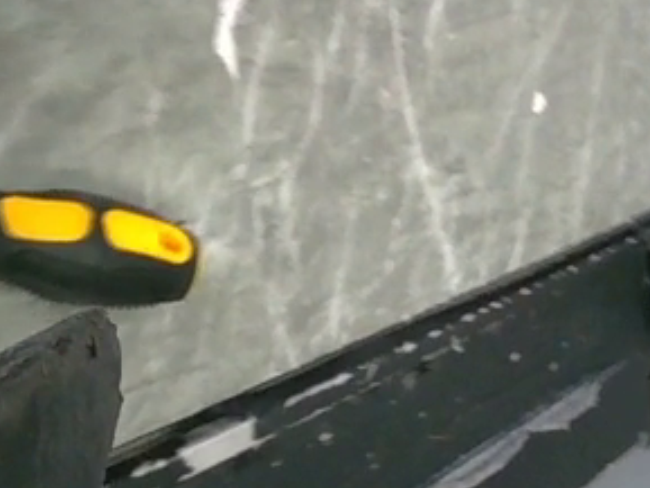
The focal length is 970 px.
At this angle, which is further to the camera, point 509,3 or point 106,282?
point 509,3

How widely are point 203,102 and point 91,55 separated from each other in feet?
0.13

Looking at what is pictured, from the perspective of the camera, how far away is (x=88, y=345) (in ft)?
0.45

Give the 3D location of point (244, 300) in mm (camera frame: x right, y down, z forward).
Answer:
(-26, 18, 327)

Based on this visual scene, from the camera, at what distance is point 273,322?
33.8cm

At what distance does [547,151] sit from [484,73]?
0.06 meters

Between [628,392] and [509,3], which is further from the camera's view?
[628,392]

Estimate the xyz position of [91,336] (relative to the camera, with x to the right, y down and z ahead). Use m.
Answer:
(-0.032, 0.013, 0.139)

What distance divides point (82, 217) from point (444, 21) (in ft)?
0.62

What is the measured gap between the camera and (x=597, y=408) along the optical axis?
19.03 inches

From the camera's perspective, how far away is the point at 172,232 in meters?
0.27

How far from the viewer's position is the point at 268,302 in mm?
335

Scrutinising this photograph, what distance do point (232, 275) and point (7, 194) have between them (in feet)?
0.30

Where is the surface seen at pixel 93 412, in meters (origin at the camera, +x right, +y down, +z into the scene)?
(-0.032, 0.023, 0.140)

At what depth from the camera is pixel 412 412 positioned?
39.1 cm

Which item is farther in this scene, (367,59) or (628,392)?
(628,392)

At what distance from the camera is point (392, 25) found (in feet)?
1.20

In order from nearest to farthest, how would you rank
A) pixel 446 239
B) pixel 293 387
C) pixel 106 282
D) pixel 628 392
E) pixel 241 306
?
pixel 106 282 < pixel 241 306 < pixel 293 387 < pixel 446 239 < pixel 628 392

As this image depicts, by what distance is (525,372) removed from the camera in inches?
17.51

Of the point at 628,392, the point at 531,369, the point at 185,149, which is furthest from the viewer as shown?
the point at 628,392

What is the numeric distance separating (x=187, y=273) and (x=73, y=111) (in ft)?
0.18

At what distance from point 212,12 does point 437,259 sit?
0.14m

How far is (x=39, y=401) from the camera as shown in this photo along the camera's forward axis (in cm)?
12.1
